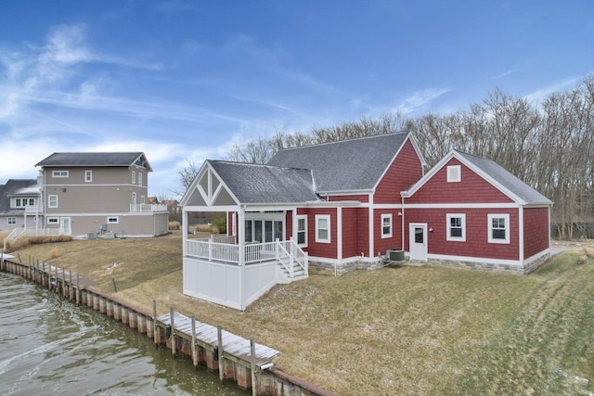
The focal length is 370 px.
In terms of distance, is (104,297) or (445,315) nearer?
(445,315)

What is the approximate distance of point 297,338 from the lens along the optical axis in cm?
1164

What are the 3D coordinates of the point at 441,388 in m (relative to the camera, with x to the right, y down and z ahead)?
(3.26, 4.30, 8.41)

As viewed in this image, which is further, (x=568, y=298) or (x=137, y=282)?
(x=137, y=282)

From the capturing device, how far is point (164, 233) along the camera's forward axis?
4259 centimetres

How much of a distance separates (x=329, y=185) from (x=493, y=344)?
1181 centimetres

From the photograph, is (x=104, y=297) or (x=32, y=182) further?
(x=32, y=182)

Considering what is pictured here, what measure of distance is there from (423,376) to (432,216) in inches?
446

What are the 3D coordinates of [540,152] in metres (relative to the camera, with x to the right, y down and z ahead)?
(24.02, -4.48, 36.69)

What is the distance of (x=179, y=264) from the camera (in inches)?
924

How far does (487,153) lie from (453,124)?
4981 mm

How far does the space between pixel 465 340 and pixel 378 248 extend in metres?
8.51

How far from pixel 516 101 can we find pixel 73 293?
4220 centimetres

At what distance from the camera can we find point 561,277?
15.7 metres

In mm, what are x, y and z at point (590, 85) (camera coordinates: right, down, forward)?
(27530, -10525, 34875)

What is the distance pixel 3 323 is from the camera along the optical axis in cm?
1695

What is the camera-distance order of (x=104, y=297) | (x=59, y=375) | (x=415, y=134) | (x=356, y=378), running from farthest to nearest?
(x=415, y=134) > (x=104, y=297) > (x=59, y=375) > (x=356, y=378)

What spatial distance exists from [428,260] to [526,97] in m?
28.8

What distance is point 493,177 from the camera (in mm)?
17062

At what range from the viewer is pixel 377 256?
18734 millimetres

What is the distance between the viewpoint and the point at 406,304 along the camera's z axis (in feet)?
44.2

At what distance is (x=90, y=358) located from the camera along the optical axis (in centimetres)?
1273

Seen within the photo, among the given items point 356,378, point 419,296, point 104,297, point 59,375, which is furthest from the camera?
point 104,297
